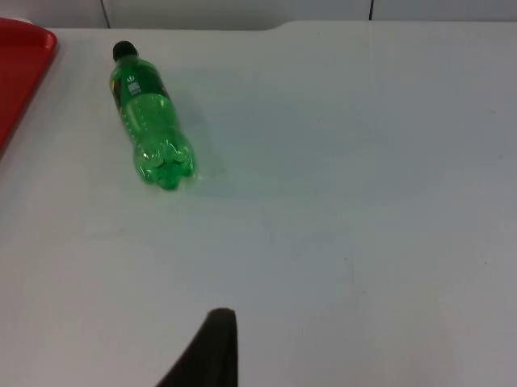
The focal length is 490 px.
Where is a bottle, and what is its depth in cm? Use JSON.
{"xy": [164, 155], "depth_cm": 50.0}
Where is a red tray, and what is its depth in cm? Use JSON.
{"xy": [27, 46], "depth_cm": 70.5}
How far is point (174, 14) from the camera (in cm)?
75.4
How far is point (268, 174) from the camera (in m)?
0.539
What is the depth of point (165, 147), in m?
0.502
